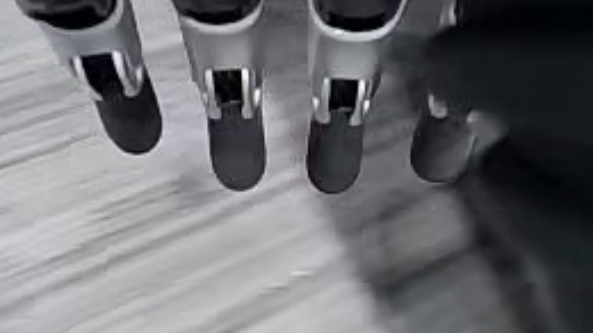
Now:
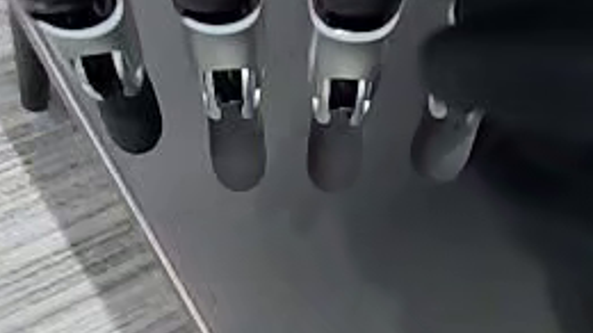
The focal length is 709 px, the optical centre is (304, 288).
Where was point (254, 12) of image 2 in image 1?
on the gripper
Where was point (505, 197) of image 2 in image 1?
on the gripper
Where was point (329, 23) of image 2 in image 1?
on the gripper
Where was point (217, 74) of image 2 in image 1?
on the gripper
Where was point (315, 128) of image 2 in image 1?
on the gripper
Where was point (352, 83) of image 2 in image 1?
on the gripper
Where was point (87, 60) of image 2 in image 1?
on the gripper
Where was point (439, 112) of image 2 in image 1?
on the gripper
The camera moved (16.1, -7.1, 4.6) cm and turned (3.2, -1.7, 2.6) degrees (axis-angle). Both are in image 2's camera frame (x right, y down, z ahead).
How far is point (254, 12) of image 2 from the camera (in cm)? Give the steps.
In image 1: it moves with the camera, so can't triangulate
Estimated depth ≈ 14.4 cm
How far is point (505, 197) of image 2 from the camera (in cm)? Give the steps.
In image 1: it moves with the camera, so can't triangulate
Estimated depth ≈ 7.5 cm
